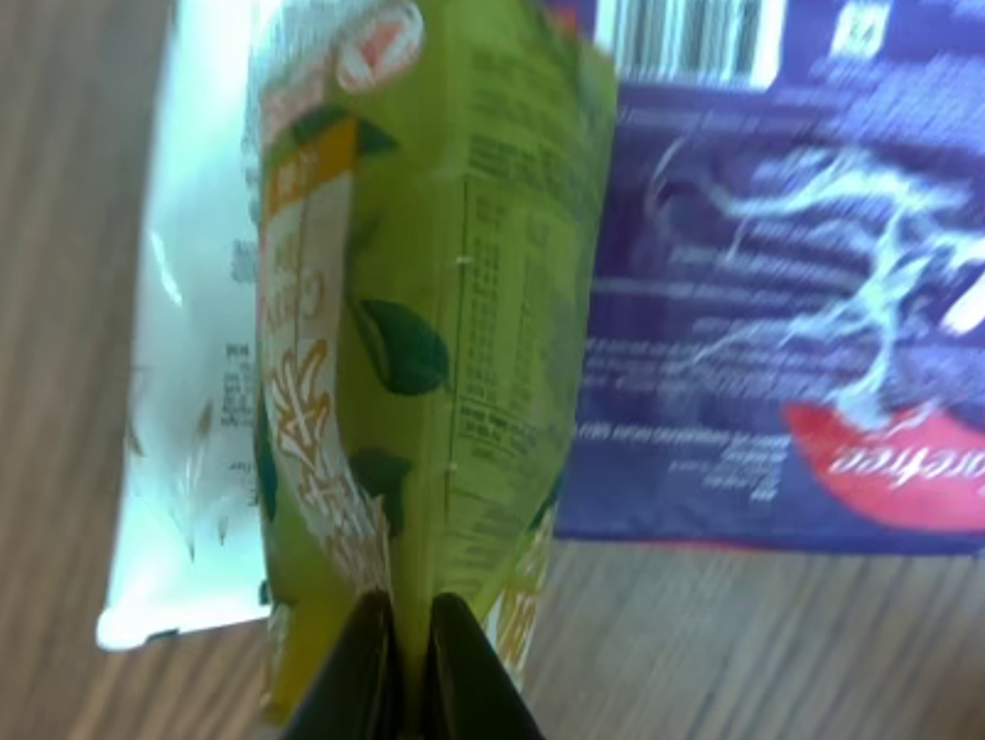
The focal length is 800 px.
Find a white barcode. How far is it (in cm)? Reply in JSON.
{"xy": [689, 15], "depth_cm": 18.5}
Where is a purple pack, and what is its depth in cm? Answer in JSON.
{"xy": [885, 94], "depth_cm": 18.9}
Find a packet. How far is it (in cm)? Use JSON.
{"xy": [443, 124], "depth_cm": 8.9}
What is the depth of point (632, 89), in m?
0.187
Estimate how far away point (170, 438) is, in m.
0.207
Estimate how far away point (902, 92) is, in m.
0.189
